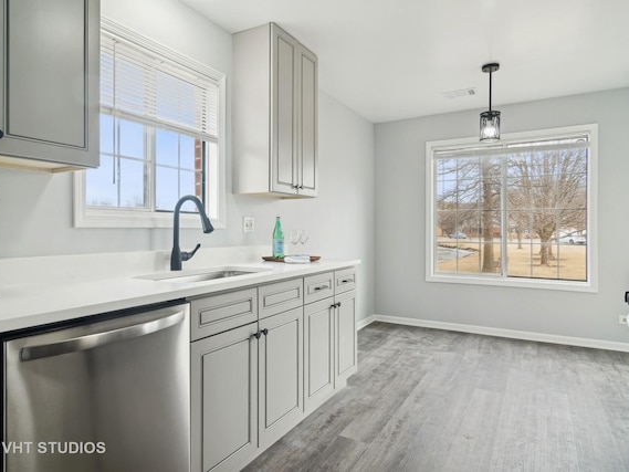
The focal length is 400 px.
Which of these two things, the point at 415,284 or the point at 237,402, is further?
the point at 415,284

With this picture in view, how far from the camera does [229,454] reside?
182 cm

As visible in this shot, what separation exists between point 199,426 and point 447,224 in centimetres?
404

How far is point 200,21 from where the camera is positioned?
255 centimetres

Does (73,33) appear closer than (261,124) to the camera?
Yes

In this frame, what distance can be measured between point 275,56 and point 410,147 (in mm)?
2756

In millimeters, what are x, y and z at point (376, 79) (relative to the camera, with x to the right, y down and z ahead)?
(576, -1464, 3737)

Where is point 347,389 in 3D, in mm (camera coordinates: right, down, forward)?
(246, 1144, 2978)

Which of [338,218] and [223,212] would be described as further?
[338,218]

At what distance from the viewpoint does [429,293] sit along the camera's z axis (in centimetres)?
495

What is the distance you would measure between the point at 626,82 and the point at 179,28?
4027 mm

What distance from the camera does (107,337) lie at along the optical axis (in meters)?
1.27

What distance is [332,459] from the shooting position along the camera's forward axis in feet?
6.82

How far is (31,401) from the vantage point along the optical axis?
1.10m

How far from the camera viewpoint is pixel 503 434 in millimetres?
2379

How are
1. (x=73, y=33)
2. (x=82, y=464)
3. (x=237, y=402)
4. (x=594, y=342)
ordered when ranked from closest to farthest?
(x=82, y=464) < (x=73, y=33) < (x=237, y=402) < (x=594, y=342)

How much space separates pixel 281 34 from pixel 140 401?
8.03 ft

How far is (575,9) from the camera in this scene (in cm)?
258

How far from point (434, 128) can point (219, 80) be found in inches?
120

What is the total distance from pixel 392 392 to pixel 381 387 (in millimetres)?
120

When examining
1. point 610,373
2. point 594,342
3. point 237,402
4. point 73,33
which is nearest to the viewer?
point 73,33

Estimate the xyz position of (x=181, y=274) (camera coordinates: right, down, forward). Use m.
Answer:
(-0.74, 0.22, 2.20)

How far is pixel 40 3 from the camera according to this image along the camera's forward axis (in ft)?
4.69
